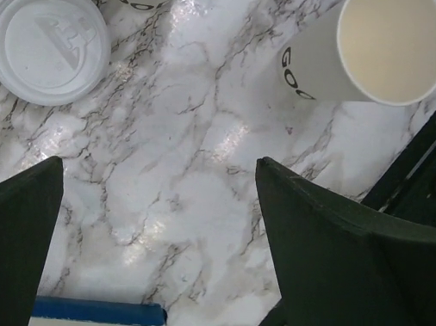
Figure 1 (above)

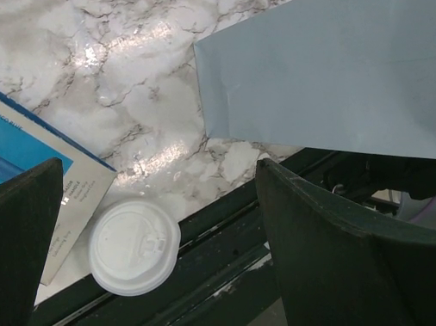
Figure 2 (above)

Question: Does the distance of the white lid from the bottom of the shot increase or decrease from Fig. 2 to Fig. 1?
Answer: Increase.

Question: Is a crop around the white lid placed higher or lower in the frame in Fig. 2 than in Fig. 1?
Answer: Lower.

